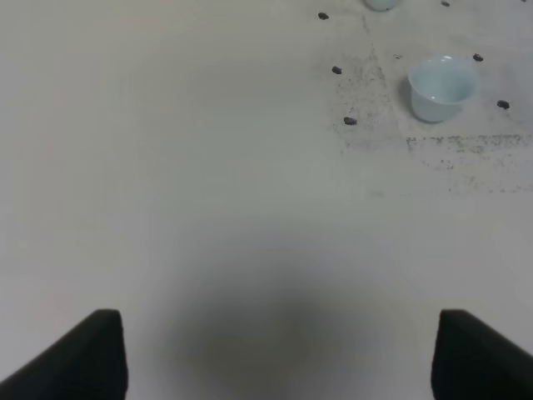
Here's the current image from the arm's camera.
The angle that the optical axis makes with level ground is 57 degrees.
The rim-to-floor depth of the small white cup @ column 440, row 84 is 3 cm.
